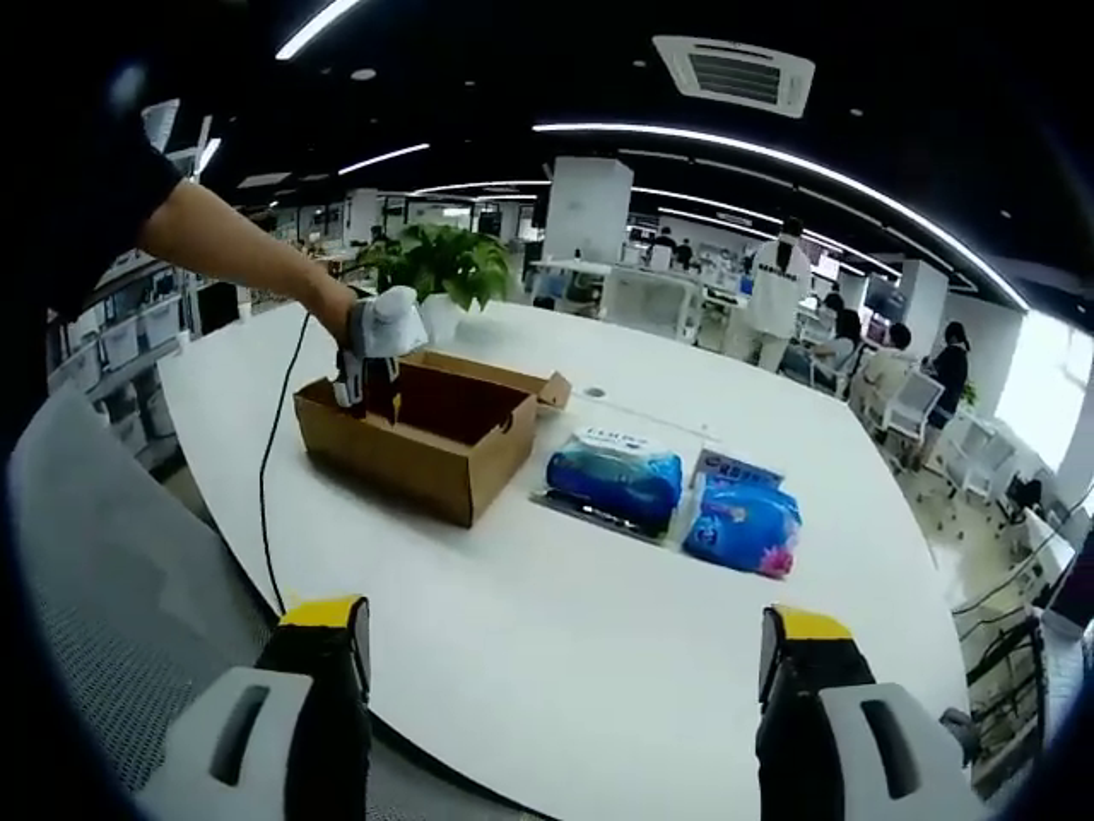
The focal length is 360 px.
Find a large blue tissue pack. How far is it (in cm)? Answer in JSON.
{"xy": [617, 471], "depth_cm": 37.5}
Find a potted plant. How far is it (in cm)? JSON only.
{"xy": [457, 269], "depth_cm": 72.7}
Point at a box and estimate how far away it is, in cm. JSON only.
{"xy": [462, 437], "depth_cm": 48.5}
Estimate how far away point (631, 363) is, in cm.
85.3
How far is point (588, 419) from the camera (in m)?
0.58
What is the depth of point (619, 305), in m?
1.99
